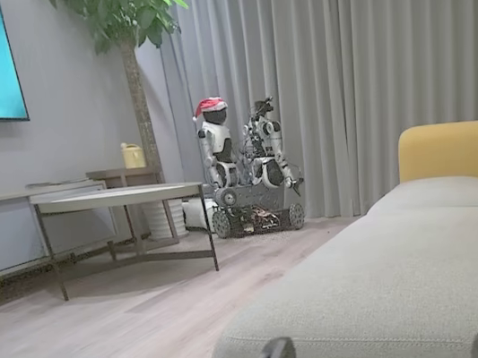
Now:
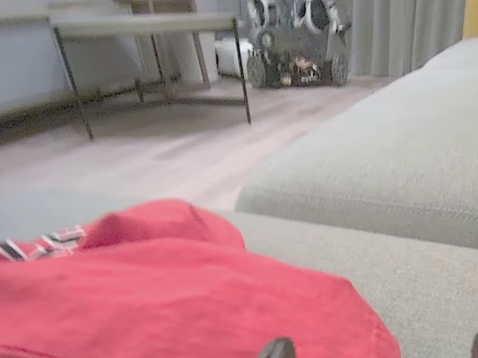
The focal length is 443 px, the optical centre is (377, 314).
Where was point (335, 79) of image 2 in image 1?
[293, 223]
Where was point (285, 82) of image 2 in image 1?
[248, 231]
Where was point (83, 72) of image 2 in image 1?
[60, 240]
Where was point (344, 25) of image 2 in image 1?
[297, 180]
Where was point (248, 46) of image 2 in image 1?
[213, 203]
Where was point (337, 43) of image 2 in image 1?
[292, 194]
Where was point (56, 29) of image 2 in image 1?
[36, 206]
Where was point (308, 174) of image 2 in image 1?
[275, 323]
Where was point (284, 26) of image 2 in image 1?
[244, 185]
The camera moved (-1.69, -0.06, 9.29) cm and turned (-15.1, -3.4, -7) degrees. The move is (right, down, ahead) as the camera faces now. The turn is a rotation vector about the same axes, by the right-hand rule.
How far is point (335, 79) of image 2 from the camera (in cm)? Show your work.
Same point in image 1: (293, 223)
Lens distortion: small
Corrected for the turn = (293, 223) rotated by (15.1, 3.4, 7) degrees = (333, 84)
Shift in y = 84 - 79 = 5 px, too small to triangulate
Depth ~ 303.5 cm
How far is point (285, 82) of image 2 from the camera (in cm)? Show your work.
Same point in image 1: (248, 231)
Lens distortion: small
Corrected for the turn = (248, 231) rotated by (15.1, 3.4, 7) degrees = (285, 88)
Shift in y = 88 - 82 = 6 px, too small to triangulate
Depth ~ 298.2 cm
